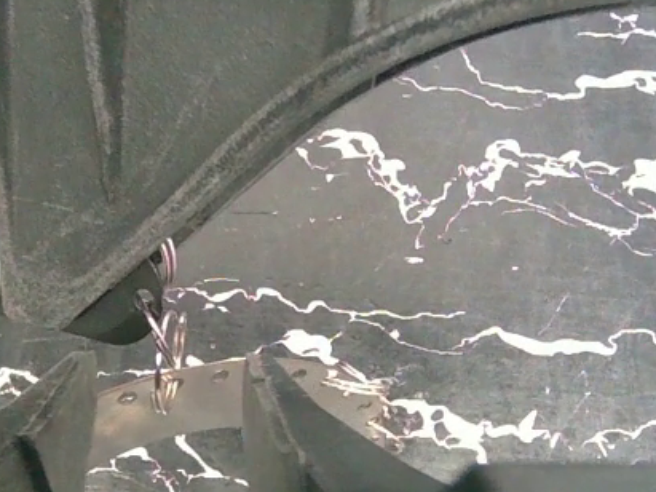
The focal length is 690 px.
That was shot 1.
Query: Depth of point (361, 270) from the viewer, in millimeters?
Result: ~320 mm
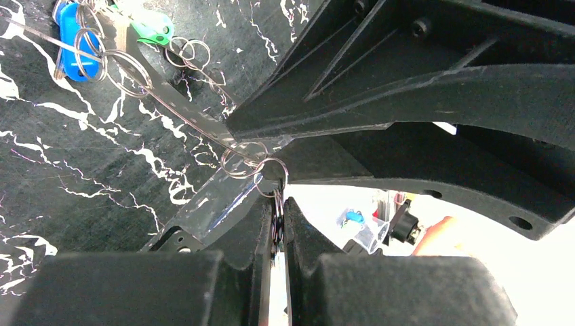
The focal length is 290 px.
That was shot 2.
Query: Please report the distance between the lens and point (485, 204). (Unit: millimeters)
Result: ~117 mm
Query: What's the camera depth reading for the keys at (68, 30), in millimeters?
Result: ~180 mm
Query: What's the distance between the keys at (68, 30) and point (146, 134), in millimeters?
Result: ~93 mm
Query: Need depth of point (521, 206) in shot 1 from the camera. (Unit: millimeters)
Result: ~344 mm
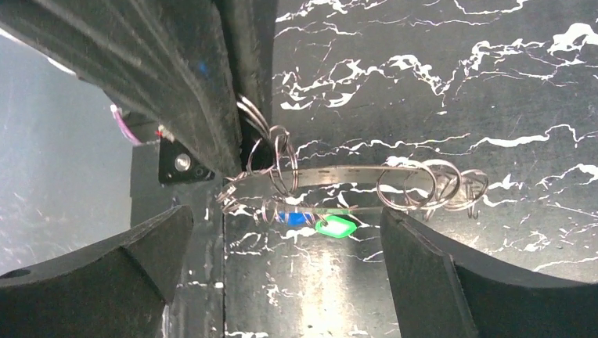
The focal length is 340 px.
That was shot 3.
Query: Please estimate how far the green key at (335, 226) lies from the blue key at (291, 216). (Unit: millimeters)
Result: ~46 mm
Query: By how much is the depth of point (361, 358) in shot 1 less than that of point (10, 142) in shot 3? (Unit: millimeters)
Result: 190 mm
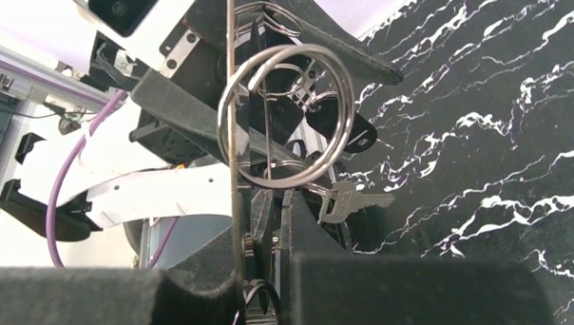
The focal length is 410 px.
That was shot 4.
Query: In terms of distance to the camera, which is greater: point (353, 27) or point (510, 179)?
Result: point (353, 27)
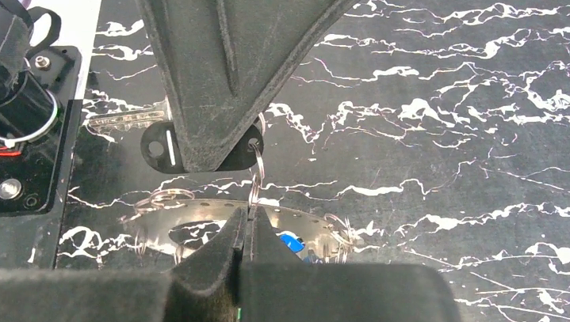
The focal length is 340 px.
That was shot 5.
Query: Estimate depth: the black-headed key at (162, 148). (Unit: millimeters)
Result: ~133 mm
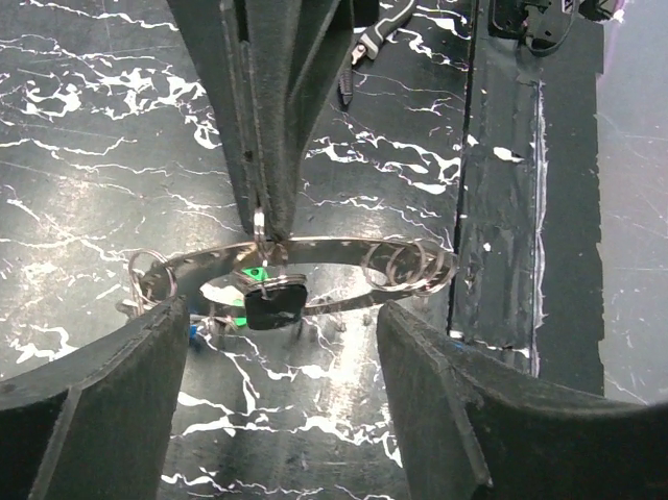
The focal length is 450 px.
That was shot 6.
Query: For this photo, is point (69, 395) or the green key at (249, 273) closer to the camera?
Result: point (69, 395)
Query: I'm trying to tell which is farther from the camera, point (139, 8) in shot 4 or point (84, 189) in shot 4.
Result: point (84, 189) in shot 4
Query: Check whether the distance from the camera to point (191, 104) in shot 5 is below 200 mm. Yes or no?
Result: yes
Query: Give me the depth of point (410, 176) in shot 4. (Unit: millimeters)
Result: ~517 mm
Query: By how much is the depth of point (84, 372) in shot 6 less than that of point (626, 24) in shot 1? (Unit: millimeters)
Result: 322 mm
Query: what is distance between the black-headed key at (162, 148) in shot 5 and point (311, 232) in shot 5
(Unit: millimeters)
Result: ~199 mm
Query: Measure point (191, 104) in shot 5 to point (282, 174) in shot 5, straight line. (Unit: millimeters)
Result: ~216 mm
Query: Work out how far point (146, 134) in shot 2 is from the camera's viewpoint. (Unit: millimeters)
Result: ~252 mm
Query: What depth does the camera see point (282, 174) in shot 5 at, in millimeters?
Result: ~331 mm
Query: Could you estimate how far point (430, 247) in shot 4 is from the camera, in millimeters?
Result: ~465 mm
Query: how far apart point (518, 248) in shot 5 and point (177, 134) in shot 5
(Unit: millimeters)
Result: ~327 mm
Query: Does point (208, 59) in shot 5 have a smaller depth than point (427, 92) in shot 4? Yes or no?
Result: yes
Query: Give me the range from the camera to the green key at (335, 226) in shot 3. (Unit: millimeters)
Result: ~327 mm
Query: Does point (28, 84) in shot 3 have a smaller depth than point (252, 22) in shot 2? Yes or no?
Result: no
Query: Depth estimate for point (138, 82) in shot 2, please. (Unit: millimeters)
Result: ~219 mm
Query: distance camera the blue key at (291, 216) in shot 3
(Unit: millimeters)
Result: ~341 mm
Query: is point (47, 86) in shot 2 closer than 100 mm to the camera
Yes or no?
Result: no
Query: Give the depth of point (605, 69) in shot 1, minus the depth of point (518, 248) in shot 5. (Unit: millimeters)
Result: 70 mm
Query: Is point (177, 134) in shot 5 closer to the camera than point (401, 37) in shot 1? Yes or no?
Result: no
